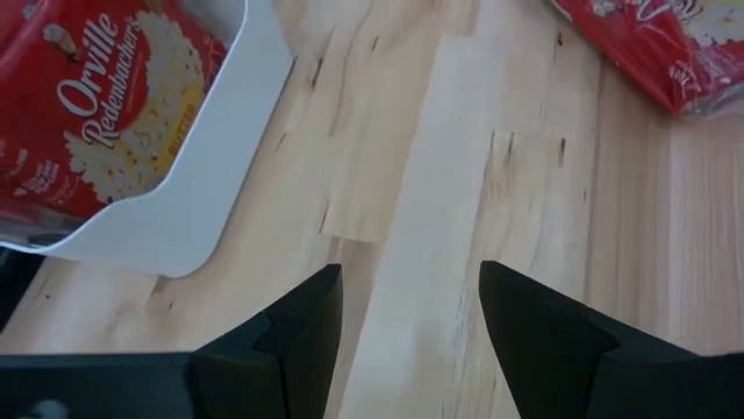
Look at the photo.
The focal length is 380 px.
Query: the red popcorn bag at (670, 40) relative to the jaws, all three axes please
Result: Right: 14.4 cm; up: 7.4 cm; forward: 11.8 cm.
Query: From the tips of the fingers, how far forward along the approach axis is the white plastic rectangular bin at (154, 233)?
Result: 6.5 cm.
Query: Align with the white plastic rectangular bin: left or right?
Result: Left.
